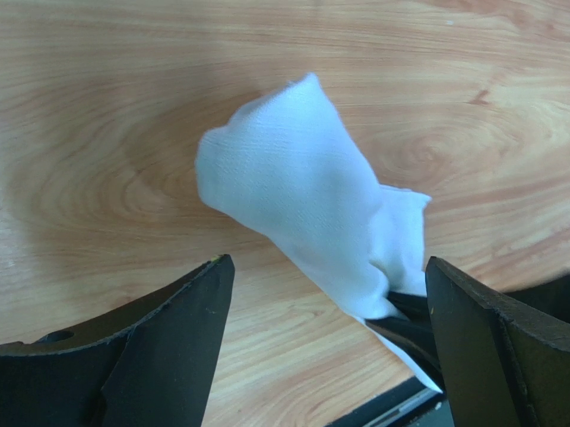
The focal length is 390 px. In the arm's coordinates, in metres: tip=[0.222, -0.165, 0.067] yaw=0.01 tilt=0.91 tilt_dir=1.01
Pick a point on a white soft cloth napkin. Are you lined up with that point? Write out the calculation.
White soft cloth napkin: at (345, 229)
Spot straight below the gripper: (293, 251)
Error right in the picture ≈ 0.022 m
Error up in the picture ≈ 0.009 m
Picture right, in the arm's axes = (cos(yaw), sin(yaw)) = (cos(0.01), sin(0.01)) = (1.000, 0.010)
Picture up, in the arm's axes = (-sin(yaw), cos(yaw)) = (-0.010, 1.000)
Move = error right × picture right + error up × picture up = 0.022 × (1.000, 0.010) + 0.009 × (-0.010, 1.000) = (0.022, 0.009) m
Target = tip + move = (0.222, -0.165) + (0.022, 0.009) = (0.244, -0.156) m
Length of the move = √(0.022² + 0.009²) = 0.024 m
Lined up (within 0.02 m)? 0.024 ≥ 0.02, so no
